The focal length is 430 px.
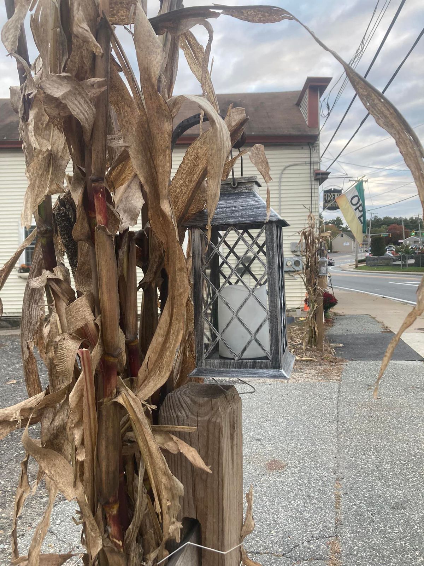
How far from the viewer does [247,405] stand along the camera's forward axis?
4.58 metres

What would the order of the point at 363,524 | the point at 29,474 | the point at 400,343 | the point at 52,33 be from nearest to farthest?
1. the point at 52,33
2. the point at 363,524
3. the point at 29,474
4. the point at 400,343

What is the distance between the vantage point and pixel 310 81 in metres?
9.35

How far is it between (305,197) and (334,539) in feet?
26.2

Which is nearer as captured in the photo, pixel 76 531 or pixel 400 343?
pixel 76 531

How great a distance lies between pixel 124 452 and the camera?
77cm

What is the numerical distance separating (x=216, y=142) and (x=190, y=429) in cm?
51

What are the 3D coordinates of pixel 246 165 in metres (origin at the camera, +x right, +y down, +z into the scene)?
(0.74, -2.52, 9.26)

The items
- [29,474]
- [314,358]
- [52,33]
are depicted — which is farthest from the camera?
[314,358]

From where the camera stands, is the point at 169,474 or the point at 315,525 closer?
the point at 169,474

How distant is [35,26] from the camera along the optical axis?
0.67 metres

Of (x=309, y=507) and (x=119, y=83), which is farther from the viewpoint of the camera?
(x=309, y=507)

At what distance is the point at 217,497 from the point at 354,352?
6224 millimetres

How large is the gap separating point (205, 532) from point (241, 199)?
718mm

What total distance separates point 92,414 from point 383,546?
2.21 m

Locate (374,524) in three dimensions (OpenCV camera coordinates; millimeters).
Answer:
(909, 1352, 2424)

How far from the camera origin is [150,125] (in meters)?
0.69

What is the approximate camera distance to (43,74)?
0.66 metres

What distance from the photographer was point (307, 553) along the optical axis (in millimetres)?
2184

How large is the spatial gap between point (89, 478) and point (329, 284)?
867 inches

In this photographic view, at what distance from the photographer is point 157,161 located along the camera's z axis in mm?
687

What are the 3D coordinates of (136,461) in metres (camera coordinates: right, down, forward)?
(-0.14, 0.33, 0.81)

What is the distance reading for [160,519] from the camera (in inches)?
29.5
